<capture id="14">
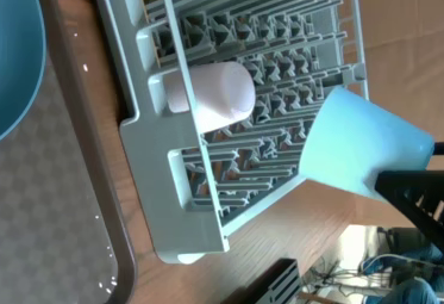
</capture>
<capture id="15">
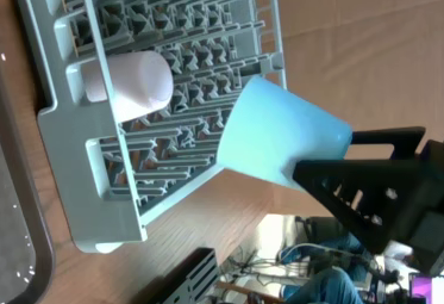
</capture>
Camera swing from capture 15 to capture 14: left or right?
left
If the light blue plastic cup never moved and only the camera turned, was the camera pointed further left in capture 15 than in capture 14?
no
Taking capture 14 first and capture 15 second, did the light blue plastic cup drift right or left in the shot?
left
